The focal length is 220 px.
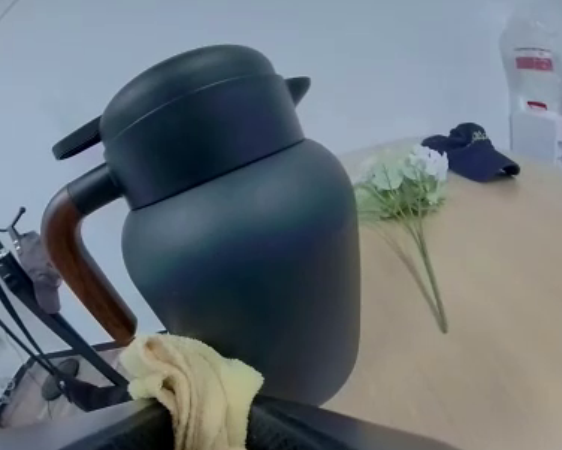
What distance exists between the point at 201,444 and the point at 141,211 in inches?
4.17

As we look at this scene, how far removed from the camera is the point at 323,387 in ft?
0.402

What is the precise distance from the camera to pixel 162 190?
7.9 centimetres

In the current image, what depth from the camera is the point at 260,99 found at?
8.5 cm

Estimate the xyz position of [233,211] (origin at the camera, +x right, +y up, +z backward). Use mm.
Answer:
(-16, 5, -77)

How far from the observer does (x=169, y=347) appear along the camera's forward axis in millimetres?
77

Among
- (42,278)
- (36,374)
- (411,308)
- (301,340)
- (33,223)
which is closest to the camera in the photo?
(301,340)

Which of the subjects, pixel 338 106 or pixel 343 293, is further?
pixel 338 106

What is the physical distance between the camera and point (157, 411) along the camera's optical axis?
61mm

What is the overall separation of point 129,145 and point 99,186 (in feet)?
0.122

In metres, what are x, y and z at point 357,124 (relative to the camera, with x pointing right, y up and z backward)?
(0.348, 0.442, -1.040)

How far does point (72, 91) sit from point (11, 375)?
8.945 feet

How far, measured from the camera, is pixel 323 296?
0.320ft

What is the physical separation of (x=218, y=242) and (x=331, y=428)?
77mm

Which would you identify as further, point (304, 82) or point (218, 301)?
point (304, 82)

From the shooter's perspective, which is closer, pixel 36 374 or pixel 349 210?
pixel 349 210

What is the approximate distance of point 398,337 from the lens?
191 millimetres

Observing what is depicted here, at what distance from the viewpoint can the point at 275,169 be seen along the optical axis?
0.281ft

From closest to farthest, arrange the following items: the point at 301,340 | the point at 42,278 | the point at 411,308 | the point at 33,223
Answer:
the point at 301,340
the point at 411,308
the point at 42,278
the point at 33,223

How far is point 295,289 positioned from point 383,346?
152 millimetres

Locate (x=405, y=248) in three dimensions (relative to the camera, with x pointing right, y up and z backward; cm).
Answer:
(17.0, -2.6, -31.1)

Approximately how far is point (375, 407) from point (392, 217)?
0.986ft

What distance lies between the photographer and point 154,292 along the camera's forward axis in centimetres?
8.0
